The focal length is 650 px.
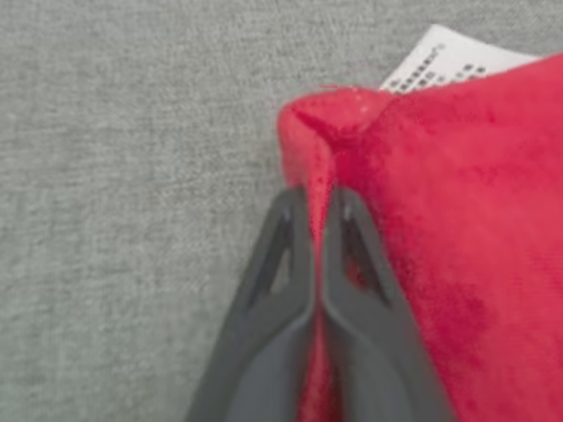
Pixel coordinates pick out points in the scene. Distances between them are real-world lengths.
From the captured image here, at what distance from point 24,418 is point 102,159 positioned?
4.7cm

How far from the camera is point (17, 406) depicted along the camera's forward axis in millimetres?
100

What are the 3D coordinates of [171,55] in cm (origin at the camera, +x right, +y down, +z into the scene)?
(-2.3, -3.4, 13.9)

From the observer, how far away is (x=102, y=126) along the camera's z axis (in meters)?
0.128

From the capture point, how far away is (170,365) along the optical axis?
10.3cm

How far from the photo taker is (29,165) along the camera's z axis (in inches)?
4.85

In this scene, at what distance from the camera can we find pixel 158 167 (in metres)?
0.123

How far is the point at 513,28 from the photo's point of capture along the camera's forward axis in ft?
0.475

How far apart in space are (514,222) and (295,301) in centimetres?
5.0

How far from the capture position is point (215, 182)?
0.397ft

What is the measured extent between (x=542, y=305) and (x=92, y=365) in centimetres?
7.1

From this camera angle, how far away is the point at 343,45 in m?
0.141

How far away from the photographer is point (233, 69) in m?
0.137

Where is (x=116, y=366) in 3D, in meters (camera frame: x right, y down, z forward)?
(-0.024, 0.023, 0.103)

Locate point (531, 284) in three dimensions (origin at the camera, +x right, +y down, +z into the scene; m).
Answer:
(0.042, 0.012, 0.106)
